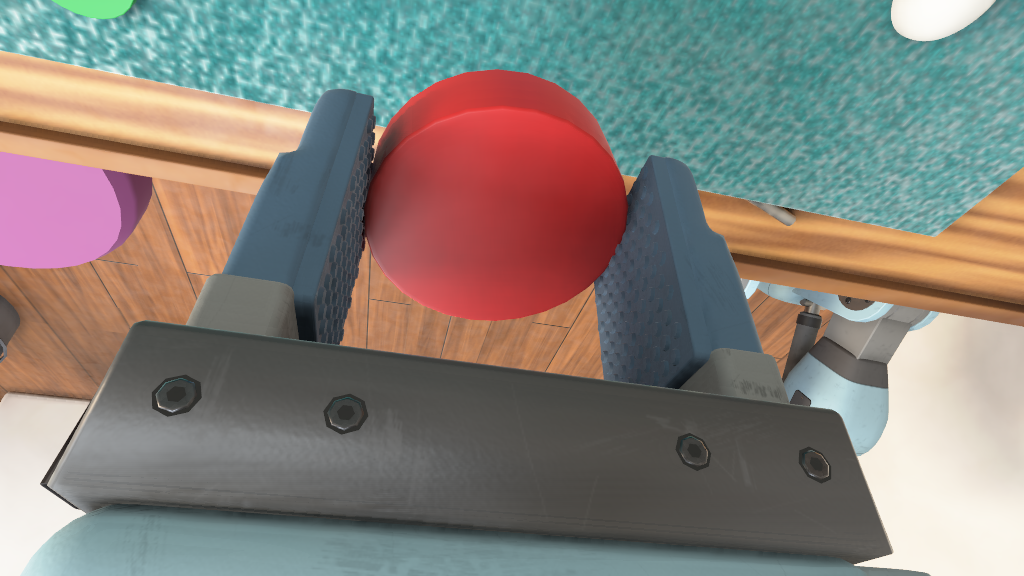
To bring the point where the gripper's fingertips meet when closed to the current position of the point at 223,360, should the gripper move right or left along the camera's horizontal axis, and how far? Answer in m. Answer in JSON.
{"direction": "left", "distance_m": 0.030}

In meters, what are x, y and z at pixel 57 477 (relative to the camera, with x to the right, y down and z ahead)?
(-0.043, 0.018, 0.051)

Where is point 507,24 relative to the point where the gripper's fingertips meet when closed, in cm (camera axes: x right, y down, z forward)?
(0.0, -12.5, 17.5)

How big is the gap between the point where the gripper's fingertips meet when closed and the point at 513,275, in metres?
0.021

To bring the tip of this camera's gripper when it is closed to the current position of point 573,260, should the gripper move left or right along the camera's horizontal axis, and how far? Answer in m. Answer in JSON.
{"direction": "right", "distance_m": 0.018}

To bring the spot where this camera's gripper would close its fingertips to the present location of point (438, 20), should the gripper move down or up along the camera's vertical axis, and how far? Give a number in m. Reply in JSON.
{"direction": "up", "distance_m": 0.127}

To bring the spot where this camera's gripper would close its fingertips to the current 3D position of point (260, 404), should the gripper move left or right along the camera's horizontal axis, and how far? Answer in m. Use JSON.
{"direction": "left", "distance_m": 0.025}

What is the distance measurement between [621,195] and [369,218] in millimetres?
56

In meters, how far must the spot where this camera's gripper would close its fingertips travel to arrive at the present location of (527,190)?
0.014

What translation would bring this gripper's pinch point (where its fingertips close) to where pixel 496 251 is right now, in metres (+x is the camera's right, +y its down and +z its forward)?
(-0.001, 0.015, -0.002)

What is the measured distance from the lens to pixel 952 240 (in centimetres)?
45.5

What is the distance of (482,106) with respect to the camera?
0.340 ft

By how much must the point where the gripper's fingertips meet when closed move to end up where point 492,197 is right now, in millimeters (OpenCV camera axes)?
(-1, 4, -12)

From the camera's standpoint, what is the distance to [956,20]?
0.915ft

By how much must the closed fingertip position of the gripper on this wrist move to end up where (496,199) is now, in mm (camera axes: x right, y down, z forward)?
(0, 4, -12)

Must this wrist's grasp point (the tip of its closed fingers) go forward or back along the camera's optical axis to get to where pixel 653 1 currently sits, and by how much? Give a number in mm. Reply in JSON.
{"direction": "forward", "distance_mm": 164}

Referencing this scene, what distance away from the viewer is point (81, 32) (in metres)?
0.312

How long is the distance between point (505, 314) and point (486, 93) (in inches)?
2.27

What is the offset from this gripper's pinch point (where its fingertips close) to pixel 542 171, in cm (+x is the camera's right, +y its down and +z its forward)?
(0.9, -0.1, -1.6)

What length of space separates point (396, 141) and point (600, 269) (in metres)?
0.057
